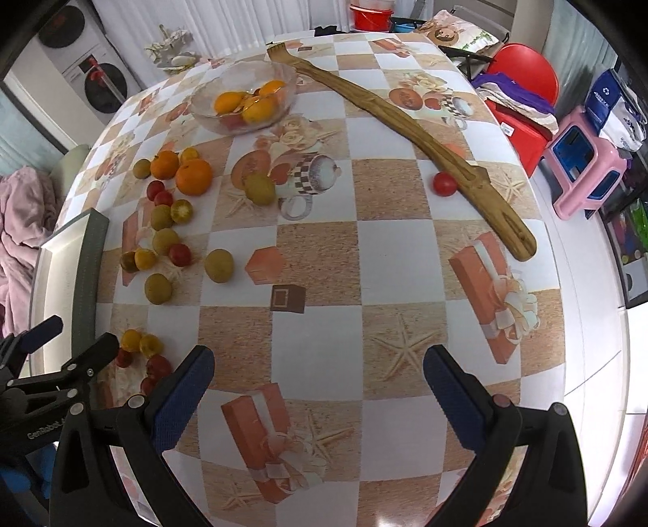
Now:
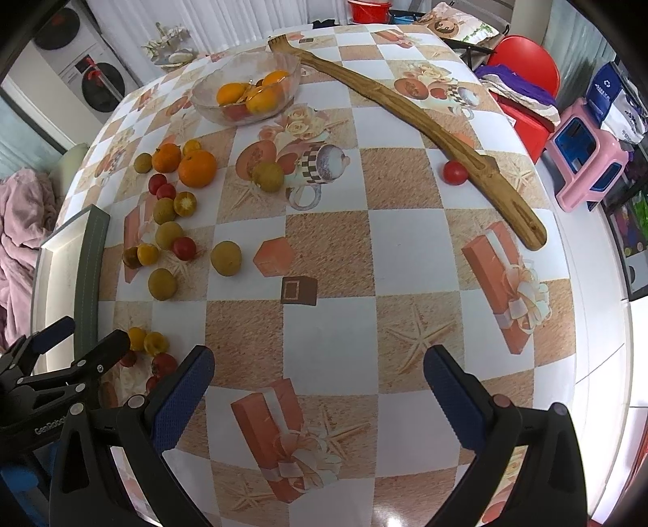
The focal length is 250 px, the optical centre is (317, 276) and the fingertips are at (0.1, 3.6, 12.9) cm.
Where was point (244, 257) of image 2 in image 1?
[236, 265]
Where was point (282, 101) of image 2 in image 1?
[277, 112]
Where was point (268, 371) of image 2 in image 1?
[257, 375]
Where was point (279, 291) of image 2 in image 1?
[269, 298]
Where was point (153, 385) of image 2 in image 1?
[148, 386]
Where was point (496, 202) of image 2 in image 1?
[485, 212]
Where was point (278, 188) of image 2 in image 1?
[269, 199]
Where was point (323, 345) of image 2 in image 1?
[310, 351]
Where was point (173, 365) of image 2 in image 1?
[168, 366]
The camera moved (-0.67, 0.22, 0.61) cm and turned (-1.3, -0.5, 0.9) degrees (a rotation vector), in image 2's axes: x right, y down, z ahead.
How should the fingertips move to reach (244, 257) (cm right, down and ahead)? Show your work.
Same point in image 1: (236, 265)
Lens distortion: small
Without the rotation = (236, 265) rotated by (1.3, 0.5, -0.9) degrees = (238, 261)
Disparity in x = 238 - 244 = -6 px, too small to triangulate
Depth ~ 18.7 cm
Right of the camera ~ -5.7 cm
Down from the camera ~ -1.5 cm
Offset = (right, down, depth) - fingertips = (-5.7, -1.5, 18.7) - (0.1, 3.6, 12.9) = (-5.8, -5.1, 5.8) cm
Would closing now pinch that exact spot? no
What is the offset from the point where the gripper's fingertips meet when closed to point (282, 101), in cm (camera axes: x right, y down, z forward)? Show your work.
Same point in image 1: (277, 112)
Lens distortion: too large to triangulate
Depth ~ 20.4 cm
Right of the camera ~ -3.6 cm
Down from the camera ~ -17.6 cm
Offset = (right, down, depth) - fingertips = (-3.6, -17.6, 20.4) - (0.1, 3.6, 12.9) = (-3.7, -21.2, 7.5) cm
Would closing now pinch that exact spot? no
